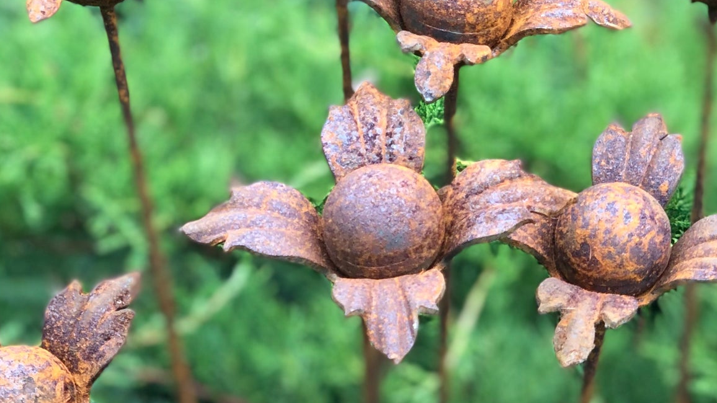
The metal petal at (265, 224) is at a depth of 23.2 inches.
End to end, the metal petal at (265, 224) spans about 1.5 inches.
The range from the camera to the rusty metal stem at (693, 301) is 30.2 inches.
